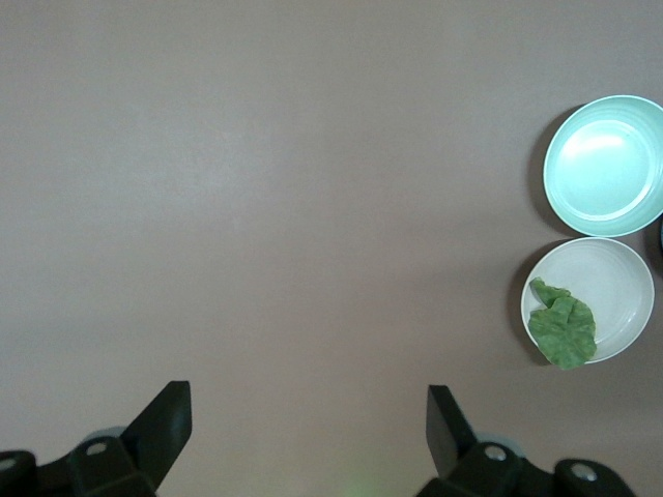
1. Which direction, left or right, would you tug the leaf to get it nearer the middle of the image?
left
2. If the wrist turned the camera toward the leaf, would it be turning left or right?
right
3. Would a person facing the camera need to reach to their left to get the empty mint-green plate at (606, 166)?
yes
